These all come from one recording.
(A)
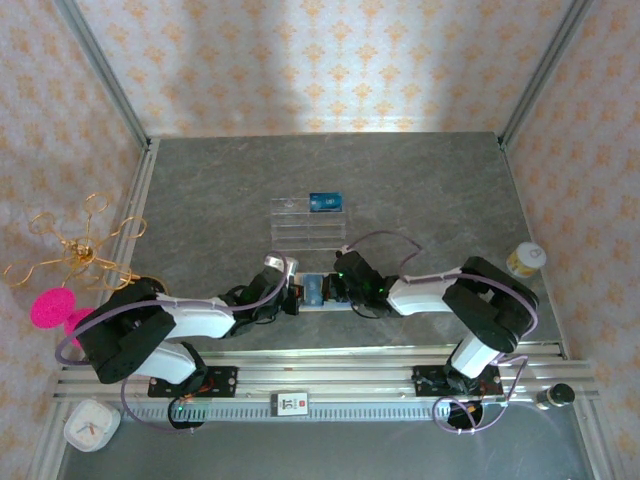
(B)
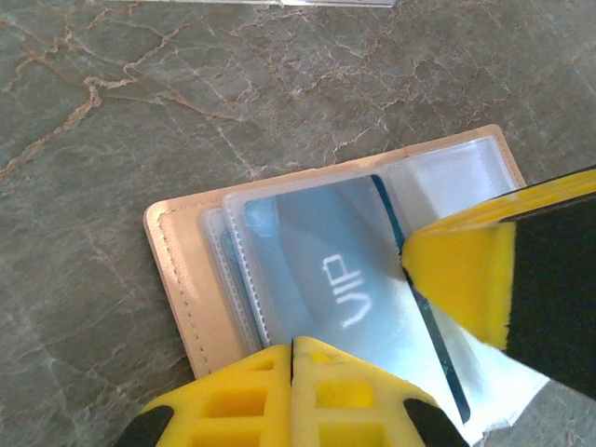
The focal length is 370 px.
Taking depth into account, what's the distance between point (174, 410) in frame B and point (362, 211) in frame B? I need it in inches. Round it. around 3 inches
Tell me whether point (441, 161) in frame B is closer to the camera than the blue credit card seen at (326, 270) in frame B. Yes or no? no
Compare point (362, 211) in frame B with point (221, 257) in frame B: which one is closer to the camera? point (221, 257) in frame B
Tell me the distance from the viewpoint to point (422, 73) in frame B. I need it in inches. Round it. around 7 inches
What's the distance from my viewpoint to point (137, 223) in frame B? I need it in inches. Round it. around 4 inches
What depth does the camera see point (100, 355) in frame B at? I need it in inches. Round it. around 4 inches
